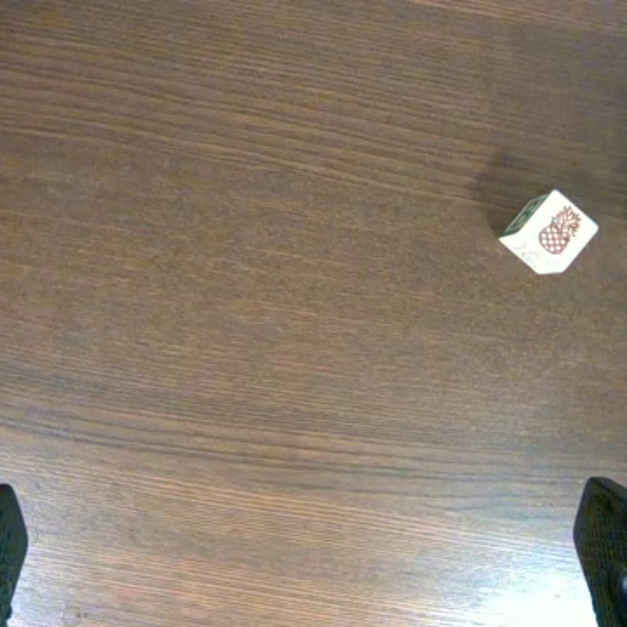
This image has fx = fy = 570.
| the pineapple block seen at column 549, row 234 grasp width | 3.5 centimeters. |
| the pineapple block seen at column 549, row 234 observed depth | 28.2 centimeters. |
